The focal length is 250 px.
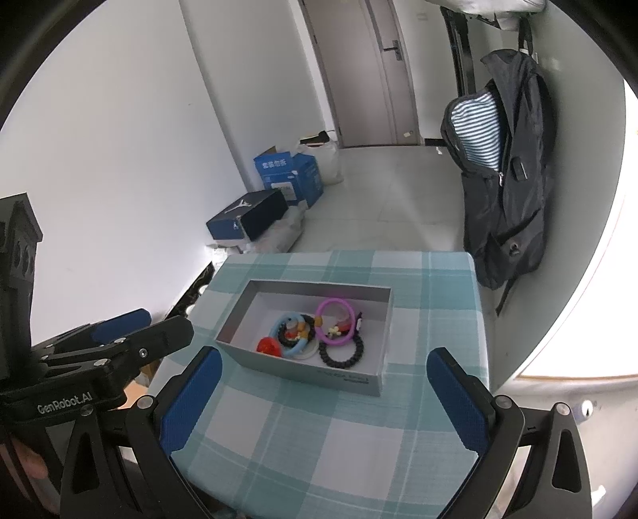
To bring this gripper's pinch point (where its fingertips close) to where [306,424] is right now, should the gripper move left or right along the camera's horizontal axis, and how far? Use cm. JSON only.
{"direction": "left", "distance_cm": 2.1}

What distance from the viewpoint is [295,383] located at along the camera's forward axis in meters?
0.260

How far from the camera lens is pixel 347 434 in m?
0.206

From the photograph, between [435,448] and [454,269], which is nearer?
[435,448]

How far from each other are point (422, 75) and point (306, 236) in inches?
71.72

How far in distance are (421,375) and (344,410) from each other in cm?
8.8

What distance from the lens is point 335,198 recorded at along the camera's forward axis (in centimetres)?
148.6

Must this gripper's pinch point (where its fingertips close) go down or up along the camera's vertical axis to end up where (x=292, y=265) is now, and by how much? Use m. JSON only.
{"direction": "up", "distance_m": 0.056}

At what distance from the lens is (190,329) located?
127mm

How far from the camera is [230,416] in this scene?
9.50 inches

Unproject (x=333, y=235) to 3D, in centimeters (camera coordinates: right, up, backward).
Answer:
(4.0, 20.2, -119.8)

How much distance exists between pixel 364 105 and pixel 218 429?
99.64 inches

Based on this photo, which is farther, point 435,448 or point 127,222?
point 127,222

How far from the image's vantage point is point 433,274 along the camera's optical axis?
0.319m

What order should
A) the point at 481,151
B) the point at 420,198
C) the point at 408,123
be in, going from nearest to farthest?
the point at 481,151, the point at 420,198, the point at 408,123

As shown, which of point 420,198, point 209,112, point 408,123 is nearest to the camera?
point 209,112

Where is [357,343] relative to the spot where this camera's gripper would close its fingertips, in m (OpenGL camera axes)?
(0.035, -0.040, -0.142)

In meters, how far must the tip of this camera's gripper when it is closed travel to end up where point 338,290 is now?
0.144

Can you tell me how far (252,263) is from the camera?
0.438 m

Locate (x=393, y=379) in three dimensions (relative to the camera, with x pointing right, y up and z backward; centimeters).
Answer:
(7.1, -10.8, -23.5)

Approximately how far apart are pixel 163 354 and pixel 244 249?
108.1 cm

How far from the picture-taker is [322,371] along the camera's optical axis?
8.20 inches

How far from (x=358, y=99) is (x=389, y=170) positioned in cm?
95.9

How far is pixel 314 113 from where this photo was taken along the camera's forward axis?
1921 millimetres

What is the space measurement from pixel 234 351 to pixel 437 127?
7.901 feet

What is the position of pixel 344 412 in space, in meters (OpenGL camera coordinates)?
(0.019, -0.138, -0.223)

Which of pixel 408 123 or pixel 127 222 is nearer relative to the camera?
pixel 127 222
